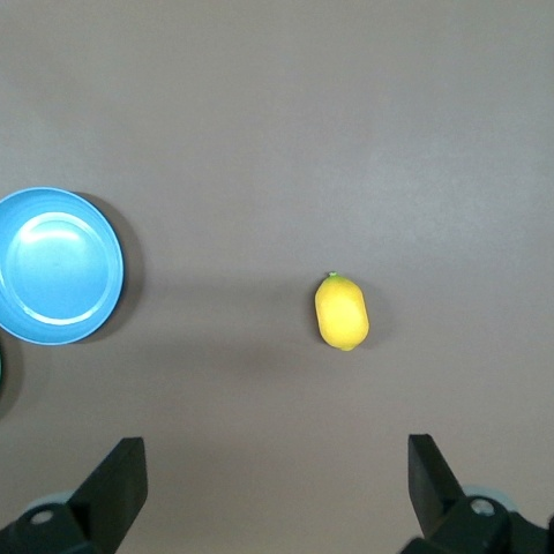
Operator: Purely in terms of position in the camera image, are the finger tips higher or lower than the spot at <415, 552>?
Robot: higher
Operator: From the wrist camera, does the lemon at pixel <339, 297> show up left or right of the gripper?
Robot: right
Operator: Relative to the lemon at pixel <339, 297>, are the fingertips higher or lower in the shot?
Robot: lower
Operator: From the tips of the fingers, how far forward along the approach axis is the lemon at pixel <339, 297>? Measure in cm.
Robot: 34
